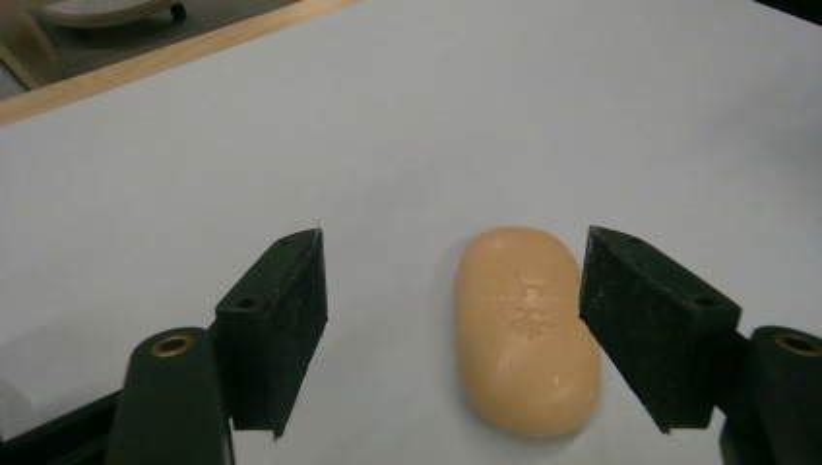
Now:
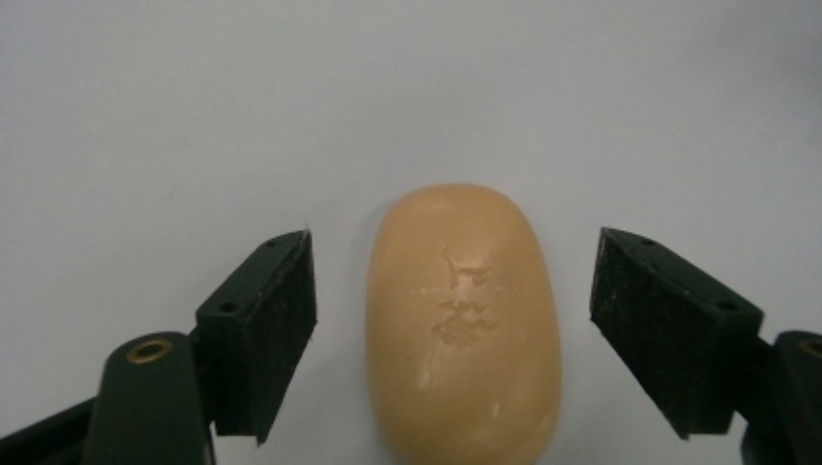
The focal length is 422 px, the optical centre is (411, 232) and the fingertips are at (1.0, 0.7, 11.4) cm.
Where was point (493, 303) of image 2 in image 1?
[552, 309]
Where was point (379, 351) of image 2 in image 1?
[467, 338]
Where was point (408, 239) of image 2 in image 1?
[487, 262]
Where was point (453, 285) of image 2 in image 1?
[523, 295]
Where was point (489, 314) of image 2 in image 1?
[550, 317]
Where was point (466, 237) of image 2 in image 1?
[530, 263]
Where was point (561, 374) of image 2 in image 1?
[602, 364]
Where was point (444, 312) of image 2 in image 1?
[518, 313]
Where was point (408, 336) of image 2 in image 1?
[491, 328]
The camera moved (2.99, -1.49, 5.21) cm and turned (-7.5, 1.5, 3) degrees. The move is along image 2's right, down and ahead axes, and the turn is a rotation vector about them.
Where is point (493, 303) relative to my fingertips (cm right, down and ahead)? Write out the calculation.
Same point in image 1: (552, 309)
Lens distortion: small
With the camera's turn undone = (552, 309) rotated by (7.5, -1.5, -3) degrees = (540, 246)
Parallax in y = 246 - 303 = -57 px
Pixels from centre = 246 - 232 = 14 px
Depth = (focal length * move down - pixels from centre * move ahead) / parallax = (422 * (-1.49) - 14 * 5.21) / (-57) = (-628.78 - 72.94) / (-57) = -701.72 / (-57) = 12.3 cm
Right of the camera = (x - centre x) * depth / focal length = (493 - 411) * 12.3 / 422 = 2.4 cm
Down from the camera = (y - centre y) * depth / focal length = (303 - 232) * 12.3 / 422 = 2.1 cm
From the fingertips = (right, down, depth) - fingertips = (2.4, 2.1, 12.3) - (1.0, 0.7, 11.4) = (1.4, 1.4, 0.9) cm
Would the fingertips close on that exact spot? maybe
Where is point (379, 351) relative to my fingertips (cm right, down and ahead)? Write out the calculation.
Same point in image 1: (467, 338)
Lens distortion: small
With the camera's turn undone = (467, 338) rotated by (7.5, -1.5, -3) degrees = (459, 278)
Parallax in x = 459 - 379 = 80 px
Pixels from centre = 459 - 411 = 48 px
Depth = (focal length * move right - pixels from centre * move ahead) / parallax = (422 * 2.99 - 48 * 5.21) / 80 = (1261.78 - 250.08) / 80 = 1011.7 / 80 = 12.6 cm
Right of the camera = (x - centre x) * depth / focal length = (379 - 411) * 12.6 / 422 = -1.0 cm
Down from the camera = (y - centre y) * depth / focal length = (351 - 232) * 12.6 / 422 = 3.6 cm
From the fingertips = (right, down, depth) - fingertips = (-1.0, 3.6, 12.6) - (1.0, 0.7, 11.4) = (-2.0, 2.9, 1.2) cm
Would the fingertips close on that exact spot? no
